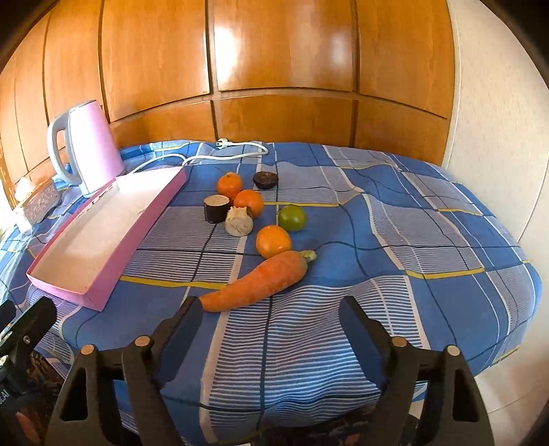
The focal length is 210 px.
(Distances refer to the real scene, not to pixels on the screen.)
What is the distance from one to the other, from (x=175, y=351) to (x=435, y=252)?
0.955ft

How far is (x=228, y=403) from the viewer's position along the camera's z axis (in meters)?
0.103

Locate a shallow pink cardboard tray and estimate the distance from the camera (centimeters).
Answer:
(102, 285), 16.1 centimeters

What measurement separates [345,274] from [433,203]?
0.293 meters

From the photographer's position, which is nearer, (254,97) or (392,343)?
(392,343)

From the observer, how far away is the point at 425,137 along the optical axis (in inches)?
19.50

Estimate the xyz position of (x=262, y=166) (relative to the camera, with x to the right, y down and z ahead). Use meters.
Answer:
(-0.014, -0.148, 0.409)

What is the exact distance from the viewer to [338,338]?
13.2cm

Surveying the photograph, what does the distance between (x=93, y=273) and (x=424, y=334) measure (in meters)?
0.363

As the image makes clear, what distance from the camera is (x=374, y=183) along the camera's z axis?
1.084 ft

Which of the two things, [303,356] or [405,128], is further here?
[405,128]

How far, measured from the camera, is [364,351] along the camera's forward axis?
0.074 m

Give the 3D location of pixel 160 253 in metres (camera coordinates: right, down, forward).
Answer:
(-0.129, 0.016, 0.225)

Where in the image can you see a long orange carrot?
(254, 285)

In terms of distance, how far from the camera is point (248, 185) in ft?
1.183

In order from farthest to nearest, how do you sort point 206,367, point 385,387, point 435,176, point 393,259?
point 435,176
point 393,259
point 206,367
point 385,387

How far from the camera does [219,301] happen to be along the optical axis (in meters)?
0.165

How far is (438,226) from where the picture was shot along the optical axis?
0.852 feet

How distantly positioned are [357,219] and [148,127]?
2.060 feet
